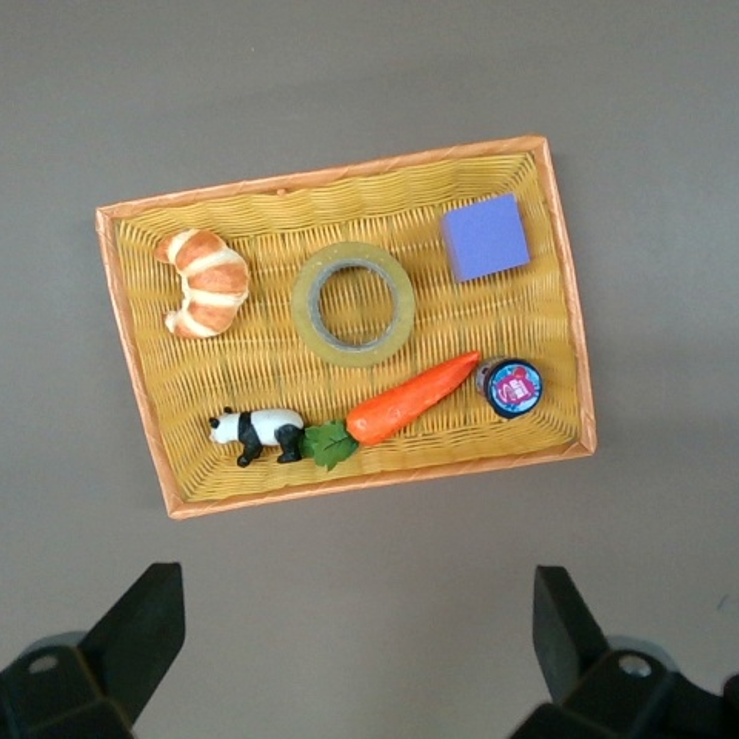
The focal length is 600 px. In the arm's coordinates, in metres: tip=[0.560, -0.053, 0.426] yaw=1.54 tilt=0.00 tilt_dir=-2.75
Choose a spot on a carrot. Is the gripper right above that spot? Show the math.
Carrot: at (388, 411)
Going straight down, the gripper lands at: (386, 407)
Offset right in the image ≈ 0.002 m
Offset up in the image ≈ -0.004 m
Image right, in the arm's axes = (cos(yaw), sin(yaw)) = (cos(1.54), sin(1.54)) = (0.031, 1.000)
Image up, in the arm's axes = (-sin(yaw), cos(yaw)) = (-1.000, 0.031)
Move = offset right * image right + offset up * image up = 0.002 * (0.031, 1.000) + (-0.004) * (-1.000, 0.031) = (0.004, 0.002) m
Goal = tip + move = (0.560, -0.053) + (0.004, 0.002) = (0.564, -0.051) m
Distance to move = sqrt(0.004^2 + 0.002^2) = 0.004 m
Lined up (within 0.02 m)? 0.004 < 0.02, so yes
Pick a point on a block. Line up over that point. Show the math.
Block: at (481, 231)
Going straight down, the gripper lands at: (386, 407)
Offset right in the image ≈ 0.084 m
Offset up in the image ≈ 0.155 m
Image right, in the arm's axes = (cos(yaw), sin(yaw)) = (cos(1.54), sin(1.54)) = (0.031, 1.000)
Image up, in the arm's axes = (-sin(yaw), cos(yaw)) = (-1.000, 0.031)
Move = offset right * image right + offset up * image up = 0.084 * (0.031, 1.000) + 0.155 * (-1.000, 0.031) = (-0.152, 0.089) m
Goal = tip + move = (0.560, -0.053) + (-0.152, 0.089) = (0.408, 0.036) m
Distance to move = sqrt((-0.152)^2 + 0.089^2) = 0.176 m
Lined up already (within 0.02 m)? 0.176 >= 0.02, so no
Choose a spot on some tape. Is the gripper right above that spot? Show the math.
Tape: at (345, 254)
Going straight down, the gripper lands at: (386, 407)
Offset right in the image ≈ -0.032 m
Offset up in the image ≈ 0.139 m
Image right, in the arm's axes = (cos(yaw), sin(yaw)) = (cos(1.54), sin(1.54)) = (0.031, 1.000)
Image up, in the arm's axes = (-sin(yaw), cos(yaw)) = (-1.000, 0.031)
Move = offset right * image right + offset up * image up = -0.032 * (0.031, 1.000) + 0.139 * (-1.000, 0.031) = (-0.140, -0.028) m
Goal = tip + move = (0.560, -0.053) + (-0.140, -0.028) = (0.420, -0.081) m
Distance to move = sqrt((-0.140)^2 + (-0.028)^2) = 0.143 m
Lined up (within 0.02 m)? 0.143 >= 0.02, so no
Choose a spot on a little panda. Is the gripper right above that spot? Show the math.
Little panda: at (276, 427)
Going straight down, the gripper lands at: (386, 407)
Offset right in the image ≈ -0.103 m
Offset up in the image ≈ -0.016 m
Image right, in the arm's axes = (cos(yaw), sin(yaw)) = (cos(1.54), sin(1.54)) = (0.031, 1.000)
Image up, in the arm's axes = (-sin(yaw), cos(yaw)) = (-1.000, 0.031)
Move = offset right * image right + offset up * image up = -0.103 * (0.031, 1.000) + (-0.016) * (-1.000, 0.031) = (0.013, -0.103) m
Goal = tip + move = (0.560, -0.053) + (0.013, -0.103) = (0.573, -0.156) m
Distance to move = sqrt(0.013^2 + (-0.103)^2) = 0.104 m
Lined up (within 0.02 m)? 0.104 >= 0.02, so no
